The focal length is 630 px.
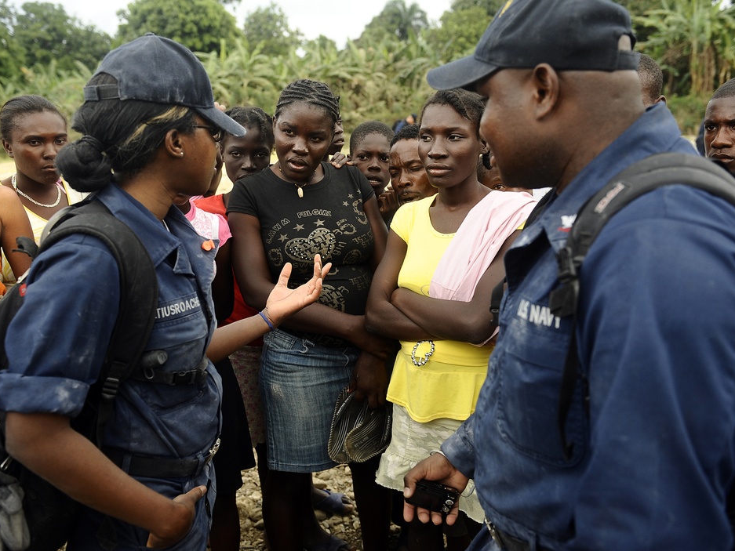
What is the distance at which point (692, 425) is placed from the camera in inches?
39.1

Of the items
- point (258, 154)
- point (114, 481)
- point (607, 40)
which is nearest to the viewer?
point (607, 40)

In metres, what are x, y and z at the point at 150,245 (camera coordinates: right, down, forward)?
(-0.60, -0.08, 1.74)

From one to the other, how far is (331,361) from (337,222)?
2.16 feet

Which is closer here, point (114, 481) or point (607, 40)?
point (607, 40)

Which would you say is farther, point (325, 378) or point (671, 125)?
point (325, 378)

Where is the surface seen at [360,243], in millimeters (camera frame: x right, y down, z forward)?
(-34, -154, 3020)

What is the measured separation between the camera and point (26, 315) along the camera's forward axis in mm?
1466

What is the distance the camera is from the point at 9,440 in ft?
4.92

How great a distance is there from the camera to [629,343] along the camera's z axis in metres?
1.01

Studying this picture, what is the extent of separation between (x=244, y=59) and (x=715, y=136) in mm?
16256

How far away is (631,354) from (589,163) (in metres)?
0.52

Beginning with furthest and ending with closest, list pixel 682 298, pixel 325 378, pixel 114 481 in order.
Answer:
1. pixel 325 378
2. pixel 114 481
3. pixel 682 298

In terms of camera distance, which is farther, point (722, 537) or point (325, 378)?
point (325, 378)

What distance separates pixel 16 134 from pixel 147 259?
2.42 meters

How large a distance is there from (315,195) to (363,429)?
3.75ft

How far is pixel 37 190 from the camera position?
140 inches

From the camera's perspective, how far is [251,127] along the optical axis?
11.8ft

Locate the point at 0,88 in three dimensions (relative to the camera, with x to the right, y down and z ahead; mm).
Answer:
(-11666, -5958, 20067)

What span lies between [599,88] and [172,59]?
1.16 metres

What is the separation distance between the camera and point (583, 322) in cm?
116

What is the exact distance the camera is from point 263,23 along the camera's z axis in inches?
1821

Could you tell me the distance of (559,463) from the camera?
1.26 m
